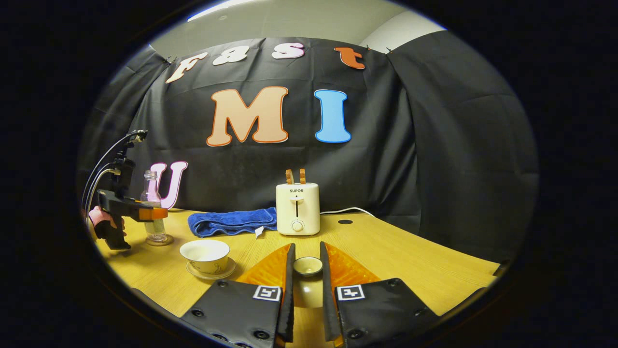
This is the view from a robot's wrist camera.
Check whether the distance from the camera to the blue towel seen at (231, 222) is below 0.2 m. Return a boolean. false
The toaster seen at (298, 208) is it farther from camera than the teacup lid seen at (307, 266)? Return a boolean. true
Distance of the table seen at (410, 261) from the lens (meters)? 0.233 m
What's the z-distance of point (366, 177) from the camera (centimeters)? 73.2 cm
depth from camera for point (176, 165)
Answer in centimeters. 61.6 cm
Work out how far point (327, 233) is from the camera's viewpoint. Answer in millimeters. 478 mm
